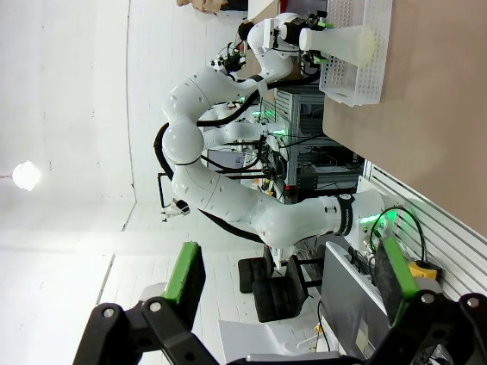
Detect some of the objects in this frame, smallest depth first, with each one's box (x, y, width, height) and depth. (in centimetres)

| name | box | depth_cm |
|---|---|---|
| black office chair | [253, 256, 69, 67] | 259.9 |
| black office chair | [238, 246, 37, 48] | 323.9 |
| light bulb | [12, 161, 29, 30] | 401.0 |

